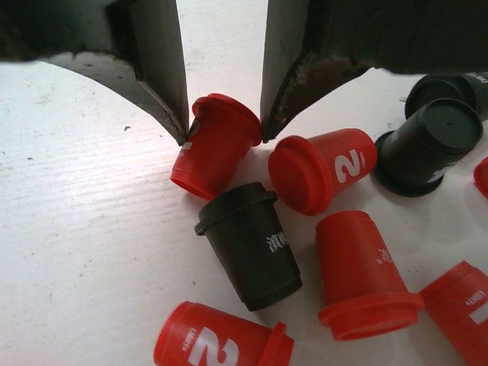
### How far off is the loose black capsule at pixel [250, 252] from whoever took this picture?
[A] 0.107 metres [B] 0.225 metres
A

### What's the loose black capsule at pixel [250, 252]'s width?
0.027 metres

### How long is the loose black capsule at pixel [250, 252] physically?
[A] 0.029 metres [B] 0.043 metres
B

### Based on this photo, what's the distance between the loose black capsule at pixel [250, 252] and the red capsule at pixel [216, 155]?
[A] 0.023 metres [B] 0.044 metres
B

